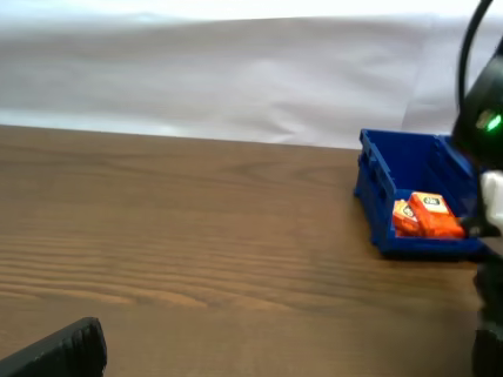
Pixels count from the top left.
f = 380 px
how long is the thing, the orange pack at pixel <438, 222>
Roughly 56 millimeters
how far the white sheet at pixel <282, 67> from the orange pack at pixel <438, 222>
Roughly 306 millimeters
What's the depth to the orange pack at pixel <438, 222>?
Roughly 378 millimeters
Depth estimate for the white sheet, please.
Roughly 536 millimeters
